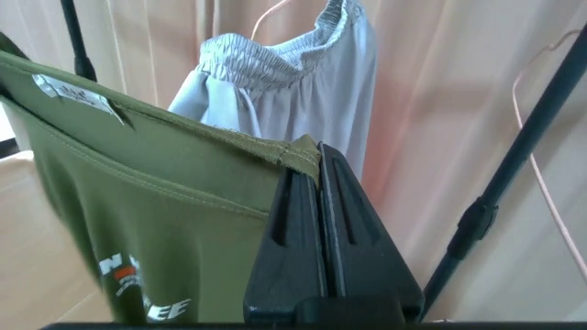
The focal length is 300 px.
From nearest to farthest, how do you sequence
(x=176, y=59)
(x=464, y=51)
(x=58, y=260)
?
(x=464, y=51) → (x=176, y=59) → (x=58, y=260)

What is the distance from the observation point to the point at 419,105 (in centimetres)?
58.3

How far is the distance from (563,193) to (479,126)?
208 millimetres

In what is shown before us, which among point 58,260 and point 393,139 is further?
point 58,260

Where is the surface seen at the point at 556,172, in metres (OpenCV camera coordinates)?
(0.490, 0.013, 0.555)

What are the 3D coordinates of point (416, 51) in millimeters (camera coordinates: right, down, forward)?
(221, -206, 536)

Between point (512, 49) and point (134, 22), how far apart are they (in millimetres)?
793

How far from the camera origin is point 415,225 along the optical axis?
73.4 cm

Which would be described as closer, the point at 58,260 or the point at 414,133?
the point at 414,133

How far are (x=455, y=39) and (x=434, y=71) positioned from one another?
60 mm

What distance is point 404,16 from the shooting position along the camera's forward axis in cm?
51.4

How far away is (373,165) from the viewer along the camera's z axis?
692 mm

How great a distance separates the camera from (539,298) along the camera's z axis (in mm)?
703

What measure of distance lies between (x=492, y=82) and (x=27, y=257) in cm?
148.5

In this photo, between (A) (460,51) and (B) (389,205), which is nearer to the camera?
(A) (460,51)

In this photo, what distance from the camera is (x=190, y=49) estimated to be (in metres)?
0.696

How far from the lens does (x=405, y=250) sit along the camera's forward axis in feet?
2.589

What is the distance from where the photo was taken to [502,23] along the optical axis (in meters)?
0.473

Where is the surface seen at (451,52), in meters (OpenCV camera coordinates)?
(0.275, -0.198, 0.519)

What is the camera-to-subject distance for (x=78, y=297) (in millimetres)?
962

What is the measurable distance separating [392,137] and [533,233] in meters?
0.359

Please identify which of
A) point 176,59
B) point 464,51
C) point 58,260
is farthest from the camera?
point 58,260

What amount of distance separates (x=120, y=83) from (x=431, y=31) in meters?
0.795
